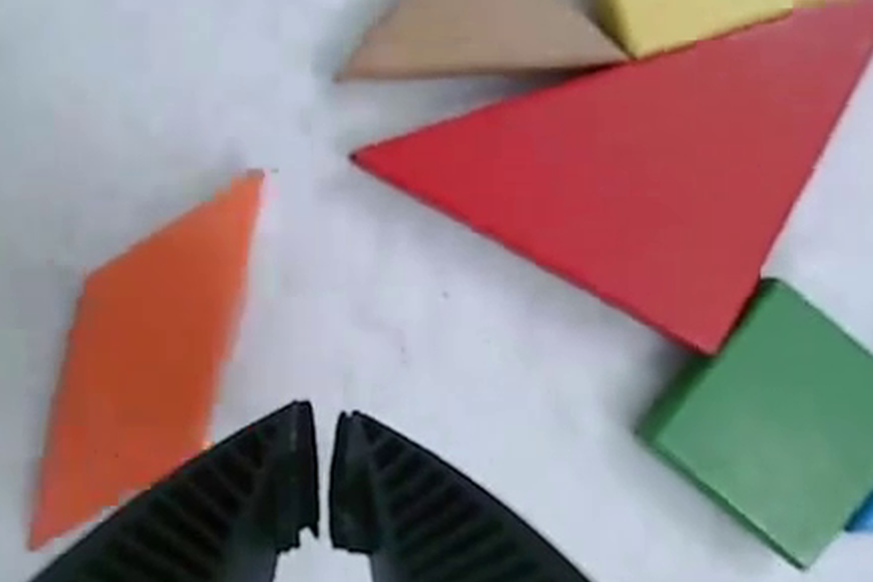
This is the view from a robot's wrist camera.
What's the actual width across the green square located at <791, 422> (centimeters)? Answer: 3.4 centimeters
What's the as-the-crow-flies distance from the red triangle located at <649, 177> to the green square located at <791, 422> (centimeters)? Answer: 4.6 centimeters
